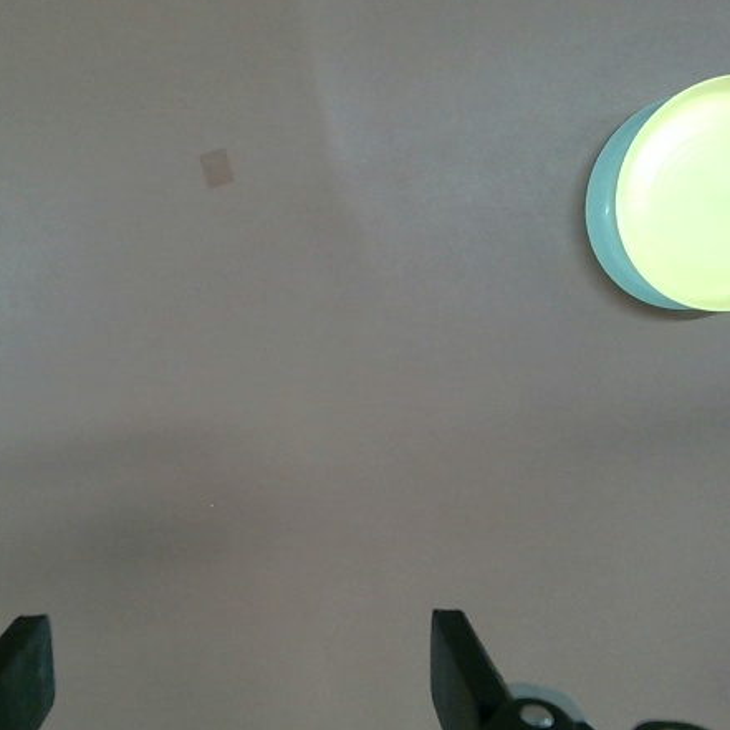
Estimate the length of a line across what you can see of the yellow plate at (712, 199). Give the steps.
Physical size ~ 18.0 cm
Opposite edges: (712, 80), (712, 310)
Size in the image = 310 - 80 = 230 px
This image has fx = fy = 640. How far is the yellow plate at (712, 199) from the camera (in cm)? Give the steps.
Depth = focal length * physical size / size in the image = 640 * 18.0 / 230 = 50.1 cm
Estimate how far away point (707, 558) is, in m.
0.58
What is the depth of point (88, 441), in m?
0.59
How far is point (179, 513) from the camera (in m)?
0.60
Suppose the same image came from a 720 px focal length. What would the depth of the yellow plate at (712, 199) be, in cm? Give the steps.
Depth = focal length * physical size / size in the image = 720 * 18.0 / 230 = 56.3 cm
